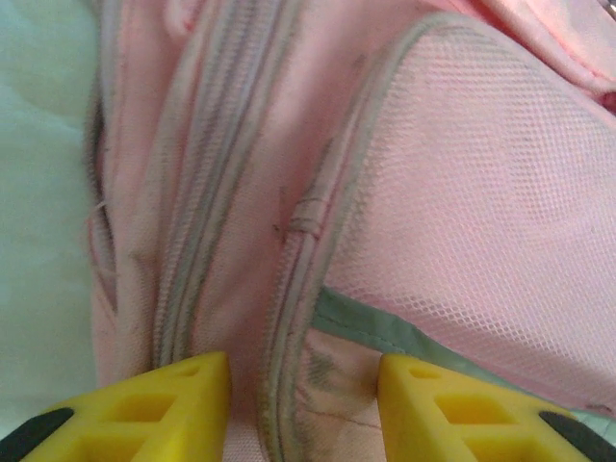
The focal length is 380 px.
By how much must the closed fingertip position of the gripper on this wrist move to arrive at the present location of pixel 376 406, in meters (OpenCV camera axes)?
(0.019, 0.011, 0.005)

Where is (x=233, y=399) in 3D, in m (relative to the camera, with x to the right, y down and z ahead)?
(-0.018, 0.043, 0.097)

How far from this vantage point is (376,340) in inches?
3.85

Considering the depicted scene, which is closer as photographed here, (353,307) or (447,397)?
(447,397)

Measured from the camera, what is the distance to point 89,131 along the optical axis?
10.7 cm

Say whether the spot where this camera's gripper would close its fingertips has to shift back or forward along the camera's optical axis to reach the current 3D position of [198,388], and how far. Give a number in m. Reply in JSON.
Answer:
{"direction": "back", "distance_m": 0.021}

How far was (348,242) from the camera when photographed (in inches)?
3.50

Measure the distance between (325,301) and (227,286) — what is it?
0.03 m

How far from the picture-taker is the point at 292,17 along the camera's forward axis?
92 mm

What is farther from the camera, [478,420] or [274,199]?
[274,199]

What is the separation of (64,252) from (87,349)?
2.9 centimetres

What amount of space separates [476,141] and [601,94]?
6.4 centimetres

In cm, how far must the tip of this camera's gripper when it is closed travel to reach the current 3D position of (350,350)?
1.3

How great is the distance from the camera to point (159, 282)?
9.7 centimetres

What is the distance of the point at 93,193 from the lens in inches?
4.19

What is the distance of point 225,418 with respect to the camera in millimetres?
89

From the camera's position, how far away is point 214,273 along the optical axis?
0.09m

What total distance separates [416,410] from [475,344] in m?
0.04

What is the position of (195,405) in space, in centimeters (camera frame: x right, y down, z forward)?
(-1.9, 3.1, 6.7)

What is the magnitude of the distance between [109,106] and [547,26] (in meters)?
0.13

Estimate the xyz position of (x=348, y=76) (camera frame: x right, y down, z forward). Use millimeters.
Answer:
(12, -41, 98)

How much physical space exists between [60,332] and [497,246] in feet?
0.41

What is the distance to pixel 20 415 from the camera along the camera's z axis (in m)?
0.10

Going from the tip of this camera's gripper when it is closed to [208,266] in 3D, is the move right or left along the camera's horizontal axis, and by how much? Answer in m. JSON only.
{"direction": "left", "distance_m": 0.024}

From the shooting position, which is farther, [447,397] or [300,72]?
[300,72]
